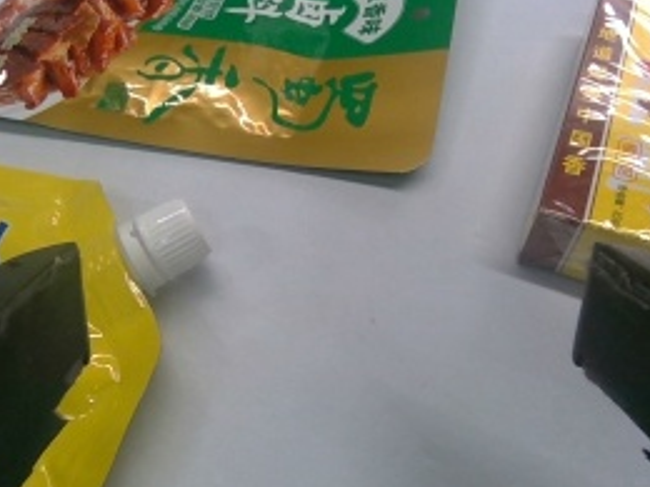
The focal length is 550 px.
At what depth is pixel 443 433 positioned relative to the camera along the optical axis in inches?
5.41

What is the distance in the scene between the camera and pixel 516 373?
0.478ft

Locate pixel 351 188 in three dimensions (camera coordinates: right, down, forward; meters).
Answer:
(0.008, -0.019, 0.184)

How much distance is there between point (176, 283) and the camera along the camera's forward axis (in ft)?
0.545

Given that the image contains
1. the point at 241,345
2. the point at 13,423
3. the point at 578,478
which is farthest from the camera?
the point at 241,345

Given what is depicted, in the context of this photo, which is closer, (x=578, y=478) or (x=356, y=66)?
(x=578, y=478)

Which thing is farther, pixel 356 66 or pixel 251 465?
pixel 356 66

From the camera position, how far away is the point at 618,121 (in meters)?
0.163

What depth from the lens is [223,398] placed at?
14.5cm

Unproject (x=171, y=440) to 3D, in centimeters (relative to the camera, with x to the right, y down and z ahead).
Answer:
(-4.0, 5.1, 13.9)

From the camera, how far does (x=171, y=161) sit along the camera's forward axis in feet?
0.647

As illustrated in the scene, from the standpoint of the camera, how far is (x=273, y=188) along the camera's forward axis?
186 millimetres

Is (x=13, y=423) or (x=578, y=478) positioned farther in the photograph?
(x=578, y=478)

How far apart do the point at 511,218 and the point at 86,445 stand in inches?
5.37

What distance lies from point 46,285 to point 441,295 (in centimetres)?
11.2

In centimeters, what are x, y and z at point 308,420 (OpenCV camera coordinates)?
(-0.4, 4.6, 14.1)

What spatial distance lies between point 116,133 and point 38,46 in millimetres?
71

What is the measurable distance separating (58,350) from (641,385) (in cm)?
8.5

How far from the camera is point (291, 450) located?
0.448 feet

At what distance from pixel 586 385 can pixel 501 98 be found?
110 millimetres

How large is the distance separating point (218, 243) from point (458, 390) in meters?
0.084

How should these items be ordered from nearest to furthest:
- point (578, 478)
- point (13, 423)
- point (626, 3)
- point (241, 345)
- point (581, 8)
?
point (13, 423), point (578, 478), point (241, 345), point (626, 3), point (581, 8)

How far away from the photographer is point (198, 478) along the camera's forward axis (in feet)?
0.437
